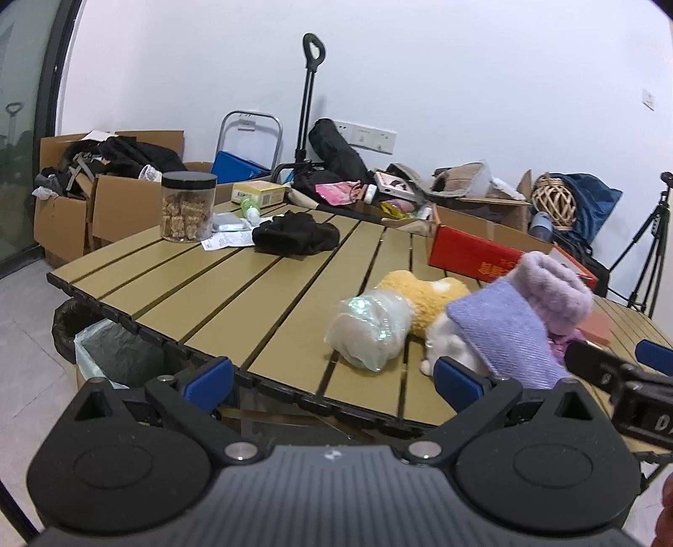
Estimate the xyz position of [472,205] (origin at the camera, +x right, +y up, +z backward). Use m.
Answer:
(0.371, 0.206, -0.770)

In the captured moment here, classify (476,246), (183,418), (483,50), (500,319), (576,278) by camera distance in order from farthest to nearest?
(483,50) > (476,246) > (576,278) > (500,319) > (183,418)

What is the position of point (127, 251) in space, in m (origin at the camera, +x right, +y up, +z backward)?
(-0.282, 0.041, -0.360)

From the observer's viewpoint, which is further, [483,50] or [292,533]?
[483,50]

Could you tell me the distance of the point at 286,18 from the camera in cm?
100.0

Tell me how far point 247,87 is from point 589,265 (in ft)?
4.951

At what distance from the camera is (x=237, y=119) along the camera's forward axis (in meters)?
1.233

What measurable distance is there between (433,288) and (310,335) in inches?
4.86

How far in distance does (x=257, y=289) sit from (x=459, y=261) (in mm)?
334

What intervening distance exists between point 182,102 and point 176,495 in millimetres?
1676

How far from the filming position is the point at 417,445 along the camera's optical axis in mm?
61

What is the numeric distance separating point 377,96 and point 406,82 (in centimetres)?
13.8

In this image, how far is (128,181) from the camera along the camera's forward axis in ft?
2.421

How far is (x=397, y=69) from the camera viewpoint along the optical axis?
102.4cm

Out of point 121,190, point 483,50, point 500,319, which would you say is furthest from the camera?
point 483,50

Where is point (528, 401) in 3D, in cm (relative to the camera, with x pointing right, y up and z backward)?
(5.9, -3.6, -7.8)

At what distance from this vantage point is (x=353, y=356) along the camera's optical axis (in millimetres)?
240

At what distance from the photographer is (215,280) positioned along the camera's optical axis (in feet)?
1.113

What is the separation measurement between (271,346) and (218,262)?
180 mm

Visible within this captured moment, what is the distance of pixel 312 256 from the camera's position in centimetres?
45.6

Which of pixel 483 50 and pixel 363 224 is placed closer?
pixel 363 224

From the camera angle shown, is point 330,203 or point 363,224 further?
point 330,203

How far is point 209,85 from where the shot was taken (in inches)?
46.62
